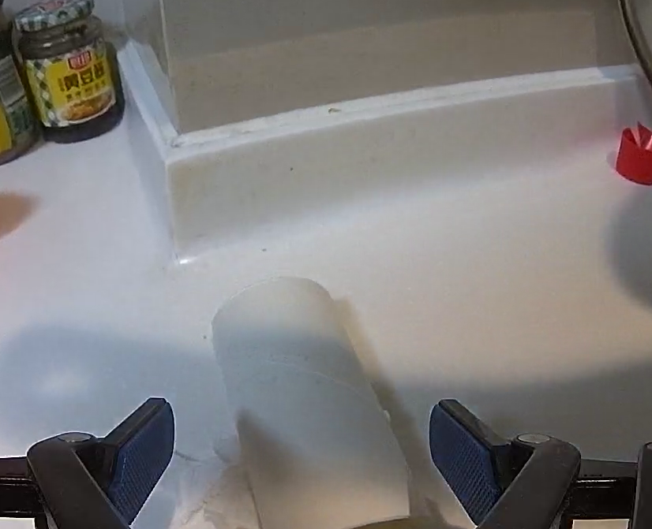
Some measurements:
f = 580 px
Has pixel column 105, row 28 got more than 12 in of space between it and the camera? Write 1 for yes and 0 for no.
1
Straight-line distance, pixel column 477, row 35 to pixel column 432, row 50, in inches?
About 1.2 in.
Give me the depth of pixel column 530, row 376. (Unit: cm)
Its depth is about 23.2 cm.
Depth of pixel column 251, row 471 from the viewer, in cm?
Somewhere near 17.9 cm.
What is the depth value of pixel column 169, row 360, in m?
Close to 0.240 m.
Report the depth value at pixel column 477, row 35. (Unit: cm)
That's 30.5 cm.
